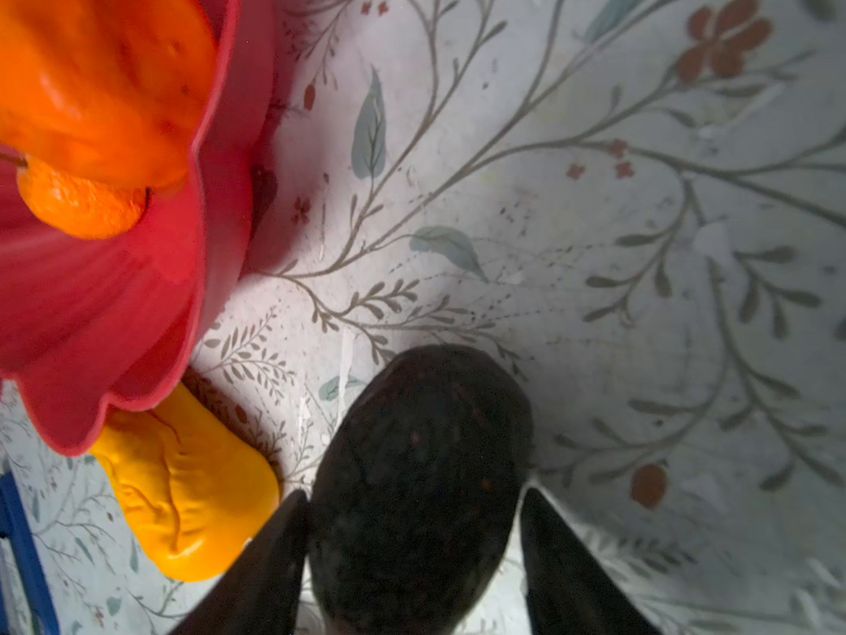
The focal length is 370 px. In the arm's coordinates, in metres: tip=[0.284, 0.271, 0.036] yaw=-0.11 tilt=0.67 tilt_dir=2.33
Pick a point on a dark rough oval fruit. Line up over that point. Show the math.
Dark rough oval fruit: at (423, 466)
Where the gripper would land: (413, 509)
Offset right in the image ≈ 0.010 m
Offset up in the image ≈ 0.018 m
Image right, in the arm's axes = (cos(yaw), sin(yaw)) = (cos(-0.11), sin(-0.11)) = (0.994, -0.110)
Image up, in the arm's axes = (-sin(yaw), cos(yaw)) = (0.110, 0.994)
Move = offset right × image right + offset up × image up = 0.010 × (0.994, -0.110) + 0.018 × (0.110, 0.994) = (0.012, 0.017) m
New position = tip + move = (0.284, 0.271) + (0.012, 0.017) = (0.296, 0.288) m
Distance to move = √(0.012² + 0.017²) = 0.021 m
Already lined up (within 0.02 m)? 0.021 ≥ 0.02, so no
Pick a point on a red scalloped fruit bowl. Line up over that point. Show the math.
Red scalloped fruit bowl: at (94, 317)
Where the gripper would land: (413, 509)
Offset right in the image ≈ -0.180 m
Offset up in the image ≈ 0.037 m
Image right, in the arm's axes = (cos(yaw), sin(yaw)) = (cos(-0.11), sin(-0.11)) = (0.994, -0.110)
Image up, in the arm's axes = (-sin(yaw), cos(yaw)) = (0.110, 0.994)
Move = offset right × image right + offset up × image up = -0.180 × (0.994, -0.110) + 0.037 × (0.110, 0.994) = (-0.175, 0.057) m
New position = tip + move = (0.284, 0.271) + (-0.175, 0.057) = (0.109, 0.328) m
Distance to move = √((-0.175)² + 0.057²) = 0.184 m
Already lined up (within 0.02 m)? 0.184 ≥ 0.02, so no
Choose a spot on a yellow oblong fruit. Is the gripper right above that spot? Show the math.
Yellow oblong fruit: at (195, 487)
Where the gripper would land: (413, 509)
Offset right in the image ≈ -0.089 m
Offset up in the image ≈ -0.016 m, after correcting for the viewing angle (in raw pixels, the point is above the landing spot)
Image right, in the arm's axes = (cos(yaw), sin(yaw)) = (cos(-0.11), sin(-0.11)) = (0.994, -0.110)
Image up, in the arm's axes = (-sin(yaw), cos(yaw)) = (0.110, 0.994)
Move = offset right × image right + offset up × image up = -0.089 × (0.994, -0.110) + (-0.016) × (0.110, 0.994) = (-0.090, -0.006) m
New position = tip + move = (0.284, 0.271) + (-0.090, -0.006) = (0.194, 0.265) m
Distance to move = √((-0.090)² + (-0.006)²) = 0.090 m
Lined up (within 0.02 m)? 0.090 ≥ 0.02, so no
